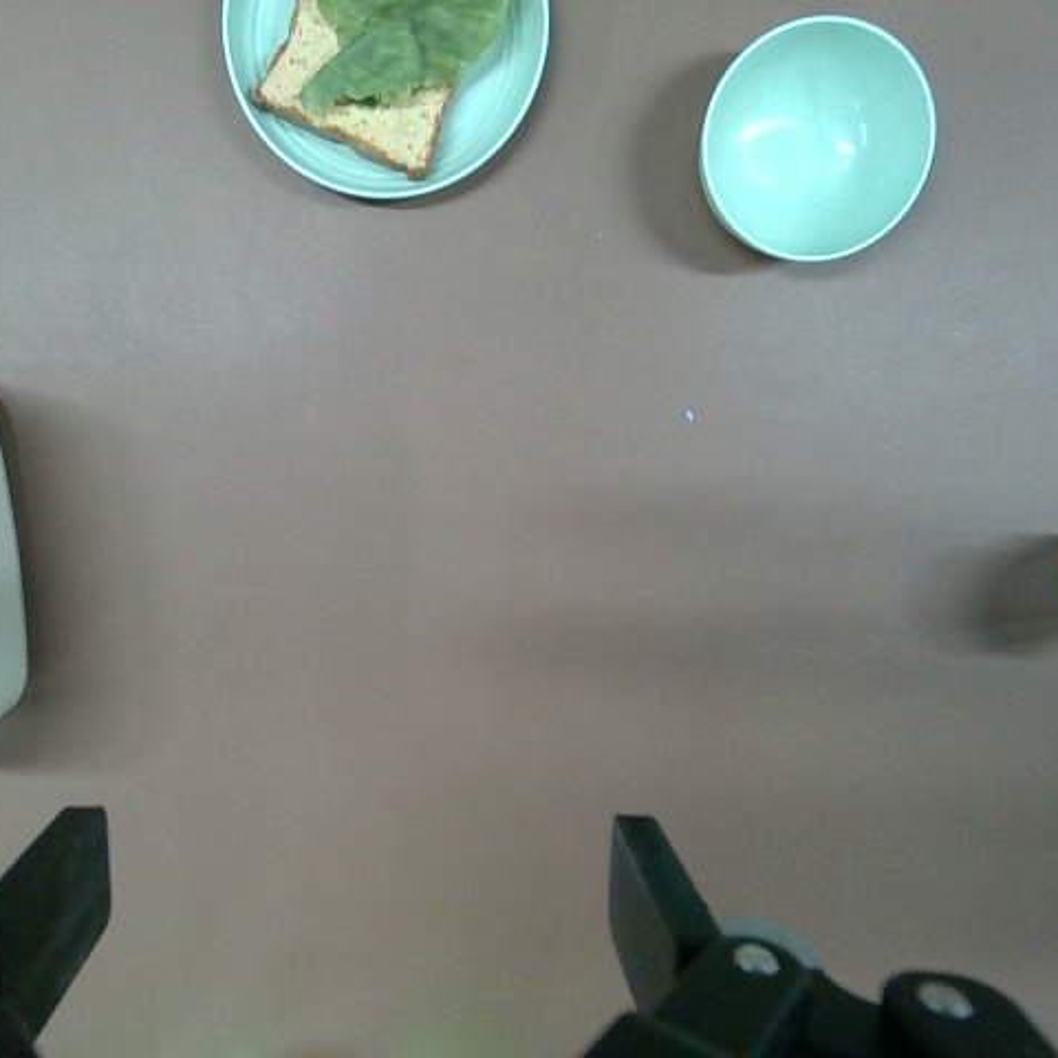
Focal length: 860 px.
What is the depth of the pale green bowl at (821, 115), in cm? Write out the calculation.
Physical size ~ 13.1 cm
Opposite edges: (702, 138), (933, 138)
Apparent size = 933 - 702 = 231 px
Distance = focal length * physical size / apparent size = 860 * 13.1 / 231 = 48.8 cm
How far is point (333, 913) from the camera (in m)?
0.649
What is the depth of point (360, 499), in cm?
58.9
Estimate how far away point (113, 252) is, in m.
0.562
